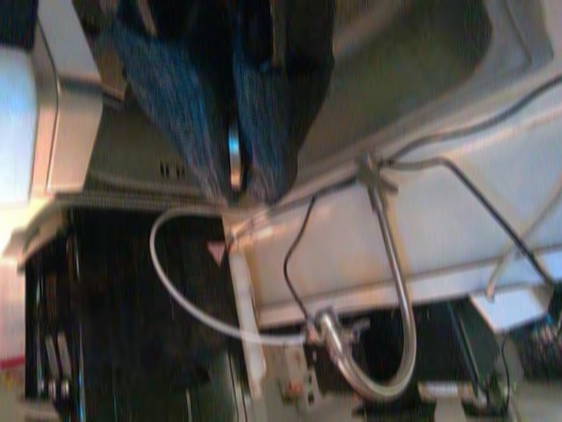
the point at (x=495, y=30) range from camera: 13.4 inches
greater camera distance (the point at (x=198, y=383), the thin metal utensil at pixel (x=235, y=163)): the point at (x=198, y=383)
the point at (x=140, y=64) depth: 2.3 inches
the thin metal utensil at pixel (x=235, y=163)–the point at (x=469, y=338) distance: 25.2 inches
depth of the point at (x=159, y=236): 24.1 inches
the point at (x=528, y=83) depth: 17.1 inches
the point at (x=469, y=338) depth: 22.8 inches
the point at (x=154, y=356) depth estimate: 20.9 inches
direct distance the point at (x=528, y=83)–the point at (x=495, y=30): 5.4 inches
